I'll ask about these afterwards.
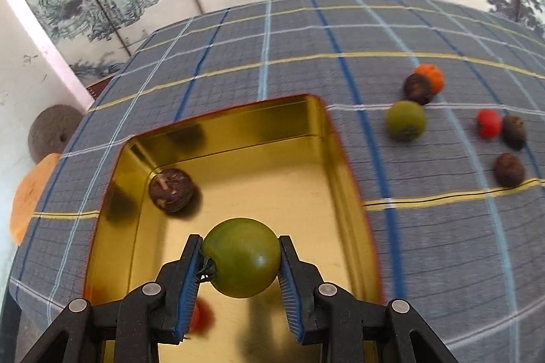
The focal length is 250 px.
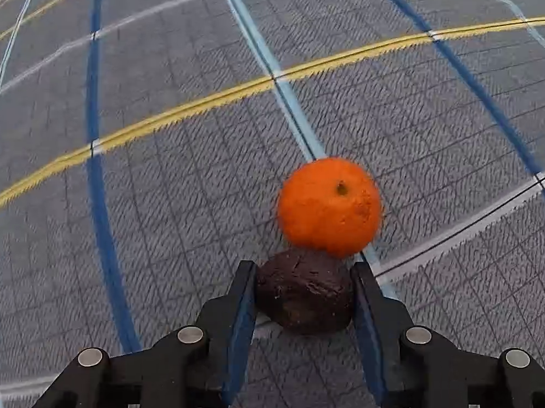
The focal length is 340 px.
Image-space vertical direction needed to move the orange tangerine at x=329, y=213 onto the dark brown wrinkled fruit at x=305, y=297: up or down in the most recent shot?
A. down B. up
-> A
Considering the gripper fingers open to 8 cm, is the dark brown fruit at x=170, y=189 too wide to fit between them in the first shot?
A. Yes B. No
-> B
